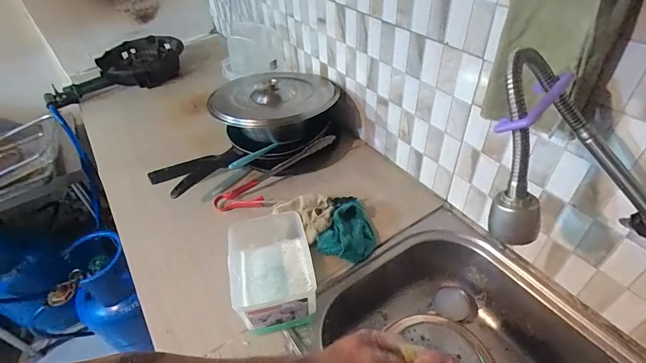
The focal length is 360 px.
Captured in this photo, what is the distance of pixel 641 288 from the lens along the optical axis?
479mm

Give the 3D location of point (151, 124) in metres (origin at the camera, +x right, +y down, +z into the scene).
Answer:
(-0.572, -0.189, 1.187)

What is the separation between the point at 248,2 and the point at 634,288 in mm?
1135

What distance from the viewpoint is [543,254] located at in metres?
0.59

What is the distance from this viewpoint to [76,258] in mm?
1261

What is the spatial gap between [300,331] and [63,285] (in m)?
0.90

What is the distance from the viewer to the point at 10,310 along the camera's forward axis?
3.668ft

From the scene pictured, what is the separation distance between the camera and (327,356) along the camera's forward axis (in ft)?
1.29

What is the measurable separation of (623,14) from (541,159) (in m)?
0.21

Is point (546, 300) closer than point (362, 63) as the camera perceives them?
Yes

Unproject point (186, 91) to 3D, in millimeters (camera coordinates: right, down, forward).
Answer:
(-451, -299, 1182)

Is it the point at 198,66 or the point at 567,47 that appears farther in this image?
the point at 198,66

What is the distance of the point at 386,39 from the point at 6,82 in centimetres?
130.0

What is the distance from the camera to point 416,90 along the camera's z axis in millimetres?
671

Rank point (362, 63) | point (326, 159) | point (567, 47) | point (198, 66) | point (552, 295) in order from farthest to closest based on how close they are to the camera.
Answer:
point (198, 66) > point (326, 159) > point (362, 63) > point (552, 295) > point (567, 47)

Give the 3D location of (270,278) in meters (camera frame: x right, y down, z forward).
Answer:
(-0.091, 0.168, 0.620)

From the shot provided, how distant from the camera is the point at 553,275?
0.58m

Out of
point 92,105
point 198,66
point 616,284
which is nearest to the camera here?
point 616,284

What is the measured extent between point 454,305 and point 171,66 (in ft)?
3.79

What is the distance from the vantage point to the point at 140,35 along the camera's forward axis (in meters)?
1.24

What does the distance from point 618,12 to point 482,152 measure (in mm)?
283

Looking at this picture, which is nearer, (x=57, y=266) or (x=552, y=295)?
(x=552, y=295)

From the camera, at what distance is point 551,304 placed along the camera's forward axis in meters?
0.60
